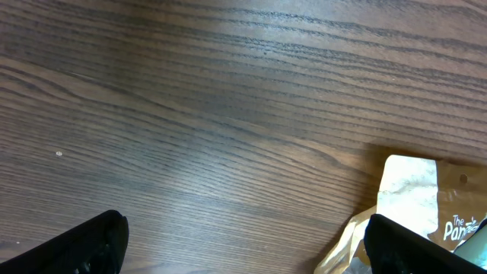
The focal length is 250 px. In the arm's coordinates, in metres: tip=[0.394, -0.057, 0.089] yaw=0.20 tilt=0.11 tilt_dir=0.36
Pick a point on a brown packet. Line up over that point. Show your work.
Brown packet: pixel (431, 193)
Where the gripper would land: (229, 128)
Offset right in the image ≈ 0.147 m
Offset up in the image ≈ -0.042 m
Image right, in the arm's axes = (cos(yaw), sin(yaw)) = (cos(0.20), sin(0.20)) = (0.980, 0.199)
Image up, in the arm's axes = (-sin(yaw), cos(yaw)) = (-0.199, 0.980)
Move = offset right × image right + offset up × image up = 0.147 × (0.980, 0.199) + (-0.042) × (-0.199, 0.980) = (0.152, -0.012) m
New position = tip + move = (0.394, -0.057) + (0.152, -0.012) = (0.546, -0.069) m
Distance to move = √(0.152² + (-0.012)²) = 0.152 m
Lined up before moving (within 0.02 m)? 0.152 ≥ 0.02, so no
